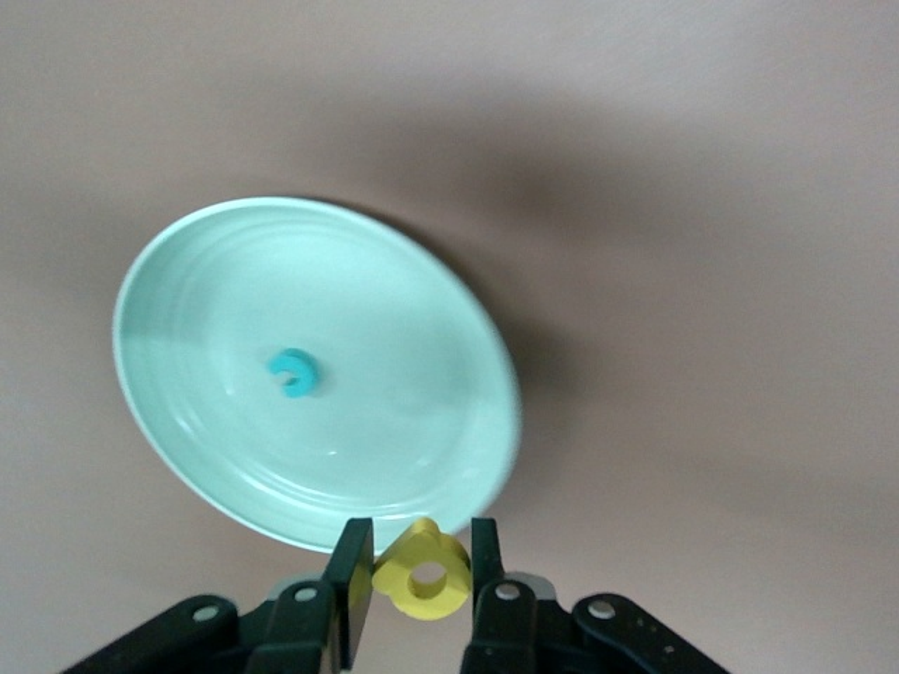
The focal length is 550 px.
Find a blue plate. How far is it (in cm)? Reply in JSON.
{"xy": [313, 371], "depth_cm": 26.8}
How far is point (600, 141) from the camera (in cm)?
20.6
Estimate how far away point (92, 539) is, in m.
0.371
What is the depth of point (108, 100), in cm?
23.0
